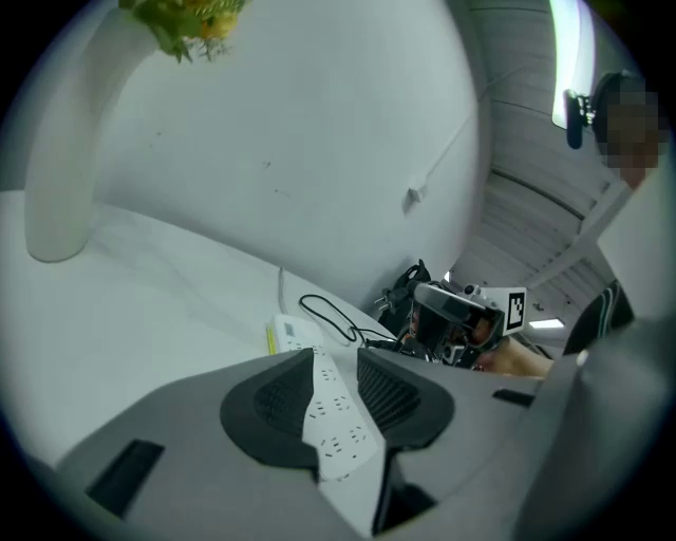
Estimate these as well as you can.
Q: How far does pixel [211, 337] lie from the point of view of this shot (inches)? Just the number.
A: 6.3
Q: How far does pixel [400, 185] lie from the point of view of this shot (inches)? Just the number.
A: 23.9
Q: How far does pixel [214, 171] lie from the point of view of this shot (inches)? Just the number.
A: 10.5
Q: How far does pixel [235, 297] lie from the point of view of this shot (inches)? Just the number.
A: 9.6
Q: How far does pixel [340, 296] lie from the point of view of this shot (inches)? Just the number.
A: 31.8
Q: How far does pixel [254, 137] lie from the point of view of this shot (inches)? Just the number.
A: 10.7
